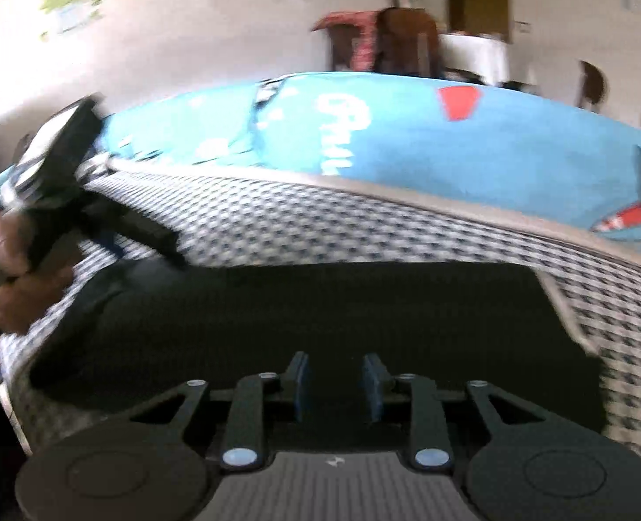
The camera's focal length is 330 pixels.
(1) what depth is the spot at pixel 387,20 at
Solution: The scene depth at the spot at pixel 387,20 is 1.207 m.
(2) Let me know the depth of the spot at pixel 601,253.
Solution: Seen from the camera, the spot at pixel 601,253 lies at a depth of 0.281 m.
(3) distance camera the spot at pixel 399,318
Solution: From the lens, the spot at pixel 399,318 is about 0.239 m away.
